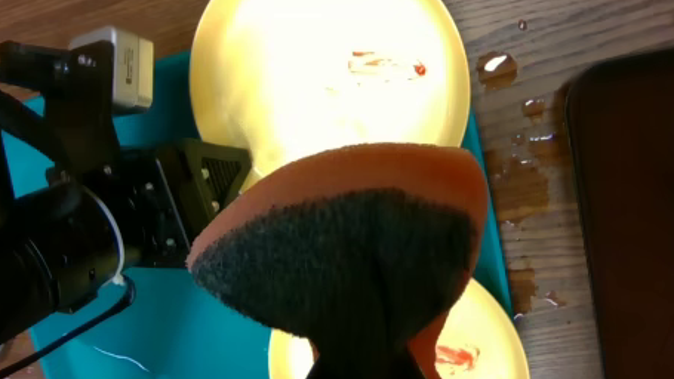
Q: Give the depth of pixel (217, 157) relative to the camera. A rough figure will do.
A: 0.30 metres, roughly.
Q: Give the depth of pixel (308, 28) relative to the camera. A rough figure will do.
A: 0.32 metres, roughly.
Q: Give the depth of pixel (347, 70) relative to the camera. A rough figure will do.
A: 0.32 metres, roughly.
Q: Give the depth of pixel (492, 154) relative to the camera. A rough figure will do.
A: 0.32 metres, roughly.
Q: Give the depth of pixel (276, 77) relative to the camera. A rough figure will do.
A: 0.33 metres, roughly.
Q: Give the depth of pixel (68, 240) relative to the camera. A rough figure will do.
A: 0.23 metres, roughly.
